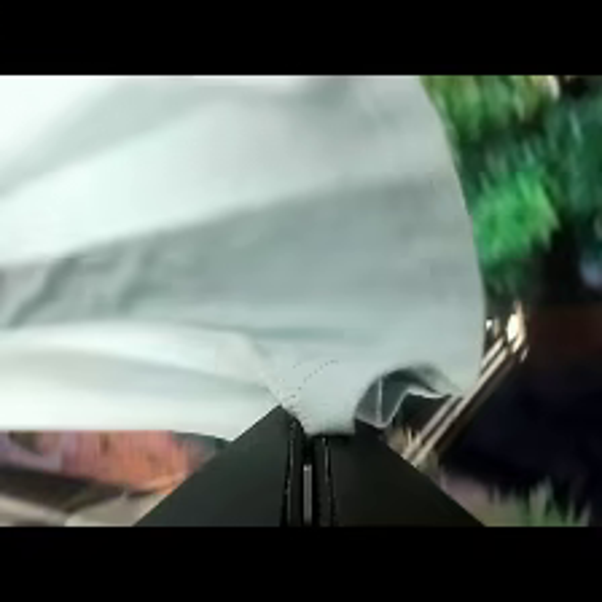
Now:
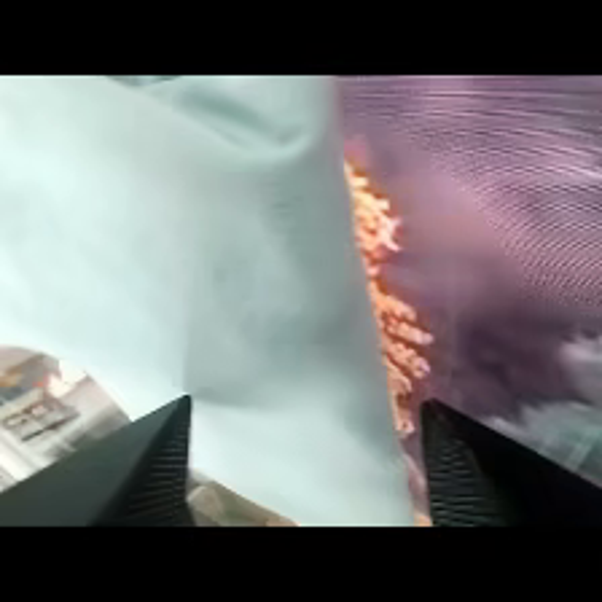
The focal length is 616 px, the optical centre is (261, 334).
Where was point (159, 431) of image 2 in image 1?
on the gripper
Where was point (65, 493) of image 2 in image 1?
on the gripper
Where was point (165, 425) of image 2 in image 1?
on the gripper
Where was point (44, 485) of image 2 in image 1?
on the gripper
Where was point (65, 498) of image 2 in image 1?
on the gripper
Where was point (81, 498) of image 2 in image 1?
on the gripper
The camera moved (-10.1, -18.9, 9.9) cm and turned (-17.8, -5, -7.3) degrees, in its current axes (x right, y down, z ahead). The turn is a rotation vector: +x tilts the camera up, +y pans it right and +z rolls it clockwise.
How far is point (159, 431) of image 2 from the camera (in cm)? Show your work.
Match in image 1: it moves with the camera, so can't triangulate
Depth by eye ≈ 14.7 cm
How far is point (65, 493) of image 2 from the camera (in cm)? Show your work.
Match in image 1: it moves with the camera, so can't triangulate
Depth by eye ≈ 11.4 cm
